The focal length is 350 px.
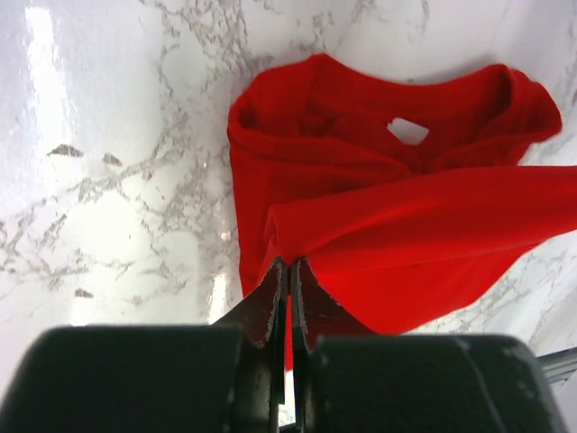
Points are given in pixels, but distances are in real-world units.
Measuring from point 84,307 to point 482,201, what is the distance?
0.24 m

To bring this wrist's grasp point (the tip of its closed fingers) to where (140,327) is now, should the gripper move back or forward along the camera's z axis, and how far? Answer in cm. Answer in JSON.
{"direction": "back", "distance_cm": 11.5}

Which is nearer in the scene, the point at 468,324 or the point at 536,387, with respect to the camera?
the point at 536,387

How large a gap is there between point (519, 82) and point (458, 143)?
5.5cm

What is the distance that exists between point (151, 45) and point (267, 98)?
0.06m

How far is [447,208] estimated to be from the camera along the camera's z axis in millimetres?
178

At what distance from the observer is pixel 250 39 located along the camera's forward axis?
0.565 ft

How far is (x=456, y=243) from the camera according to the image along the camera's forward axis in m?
0.18

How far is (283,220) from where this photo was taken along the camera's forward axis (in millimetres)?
140

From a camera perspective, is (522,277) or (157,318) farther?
(522,277)

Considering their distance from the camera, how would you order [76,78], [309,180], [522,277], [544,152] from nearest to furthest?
1. [76,78]
2. [309,180]
3. [544,152]
4. [522,277]

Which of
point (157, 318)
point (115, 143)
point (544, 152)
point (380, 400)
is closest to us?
point (380, 400)

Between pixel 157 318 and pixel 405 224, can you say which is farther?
pixel 157 318

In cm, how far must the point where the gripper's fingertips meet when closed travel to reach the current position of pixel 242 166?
7.5

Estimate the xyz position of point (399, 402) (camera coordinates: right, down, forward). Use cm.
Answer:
(0.9, 1.6, 3.0)

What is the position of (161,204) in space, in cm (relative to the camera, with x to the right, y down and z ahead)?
(-7.5, -0.8, 20.1)

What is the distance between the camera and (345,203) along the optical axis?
0.15 m

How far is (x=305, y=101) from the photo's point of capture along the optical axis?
0.639 feet

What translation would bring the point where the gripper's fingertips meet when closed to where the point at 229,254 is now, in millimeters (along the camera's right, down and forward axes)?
(-41, 6, 88)

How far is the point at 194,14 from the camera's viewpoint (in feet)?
0.52

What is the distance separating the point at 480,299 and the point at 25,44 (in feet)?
1.45

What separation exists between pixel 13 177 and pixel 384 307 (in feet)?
0.85

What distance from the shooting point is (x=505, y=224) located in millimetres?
186

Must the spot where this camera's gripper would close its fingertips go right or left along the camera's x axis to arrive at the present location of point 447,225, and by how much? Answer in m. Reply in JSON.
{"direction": "right", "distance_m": 0.080}

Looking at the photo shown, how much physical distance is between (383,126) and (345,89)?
3.5 cm

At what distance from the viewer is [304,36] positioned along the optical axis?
181 mm

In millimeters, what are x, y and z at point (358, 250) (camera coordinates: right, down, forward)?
(30, 15, 164)
